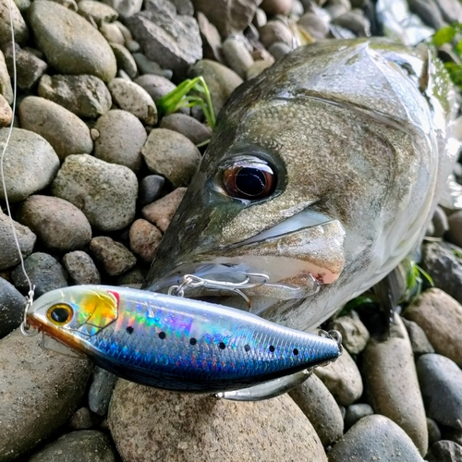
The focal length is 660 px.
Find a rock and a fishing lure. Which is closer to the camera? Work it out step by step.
Rock: pixel (395, 383), depth ≈ 29.1 cm
Fishing lure: pixel (178, 341), depth ≈ 18.2 cm
Comparison: 18.2 < 29.1
Answer: fishing lure
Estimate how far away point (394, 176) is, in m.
0.25
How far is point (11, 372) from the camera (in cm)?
21.8
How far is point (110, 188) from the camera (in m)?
0.27
